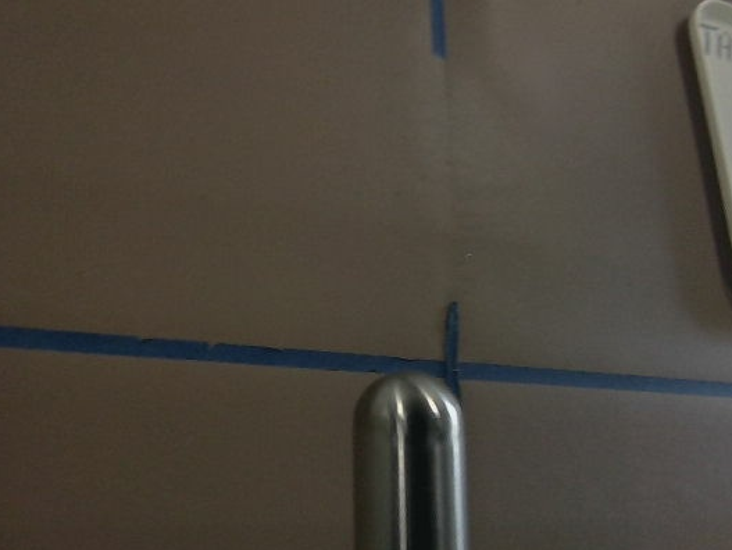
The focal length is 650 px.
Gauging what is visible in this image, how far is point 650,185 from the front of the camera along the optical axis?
45.6cm

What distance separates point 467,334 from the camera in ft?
1.218

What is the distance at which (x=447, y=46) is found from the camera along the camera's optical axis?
1.382 feet

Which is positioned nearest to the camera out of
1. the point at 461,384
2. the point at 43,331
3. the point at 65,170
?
the point at 43,331

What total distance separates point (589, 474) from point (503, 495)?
0.196 ft

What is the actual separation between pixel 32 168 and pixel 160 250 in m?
0.070

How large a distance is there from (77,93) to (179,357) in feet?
0.471

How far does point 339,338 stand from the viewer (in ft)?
1.123

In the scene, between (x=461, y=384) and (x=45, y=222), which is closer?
(x=45, y=222)

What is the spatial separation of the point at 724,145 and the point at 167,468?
1.502 feet

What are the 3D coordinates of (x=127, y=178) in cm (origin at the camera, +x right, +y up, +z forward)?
(-12.0, 4.8, 32.3)

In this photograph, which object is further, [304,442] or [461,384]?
[461,384]

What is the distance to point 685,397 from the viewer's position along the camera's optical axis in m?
0.418

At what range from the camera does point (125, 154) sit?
32.6cm

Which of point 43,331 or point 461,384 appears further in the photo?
point 461,384

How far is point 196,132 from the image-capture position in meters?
0.343

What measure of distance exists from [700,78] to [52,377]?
49.8 cm

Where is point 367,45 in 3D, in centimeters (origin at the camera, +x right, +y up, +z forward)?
(0.1, 14.2, 39.8)

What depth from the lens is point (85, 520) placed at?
0.917 ft

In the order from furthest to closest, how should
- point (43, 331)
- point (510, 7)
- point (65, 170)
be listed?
point (510, 7)
point (65, 170)
point (43, 331)

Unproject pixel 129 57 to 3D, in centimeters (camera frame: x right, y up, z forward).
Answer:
(-12.5, 11.5, 34.0)

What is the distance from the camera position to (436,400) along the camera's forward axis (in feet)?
0.427
